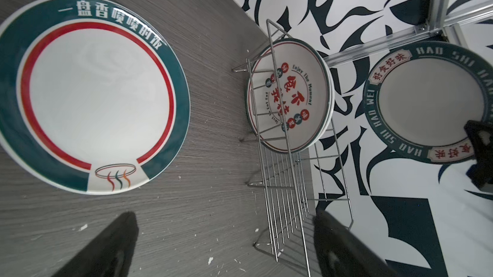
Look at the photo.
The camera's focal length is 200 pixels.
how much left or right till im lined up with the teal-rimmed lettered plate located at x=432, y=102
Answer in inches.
Right: 14.4 inches.
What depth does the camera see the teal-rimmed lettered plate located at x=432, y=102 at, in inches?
Approx. 13.6 inches.
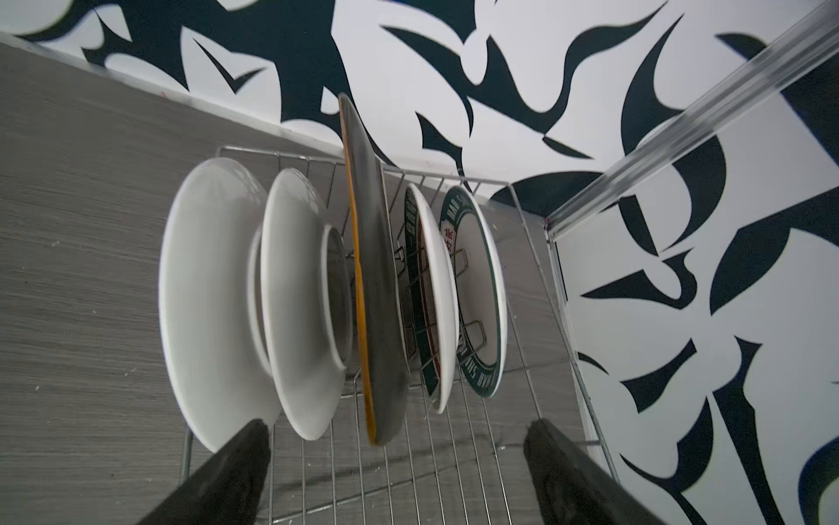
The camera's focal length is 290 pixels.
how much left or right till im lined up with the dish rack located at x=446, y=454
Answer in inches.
Right: 2.1 inches.
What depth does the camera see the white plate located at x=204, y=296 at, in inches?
Approx. 5.9 inches.
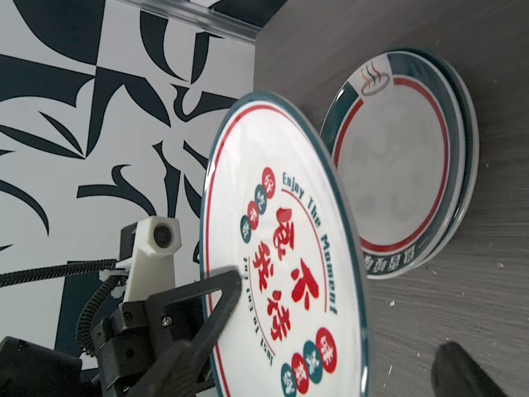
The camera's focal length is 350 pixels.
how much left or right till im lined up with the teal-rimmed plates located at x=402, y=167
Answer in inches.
Right: 3.4 inches.
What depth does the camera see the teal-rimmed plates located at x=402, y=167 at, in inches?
Approx. 13.4 inches.
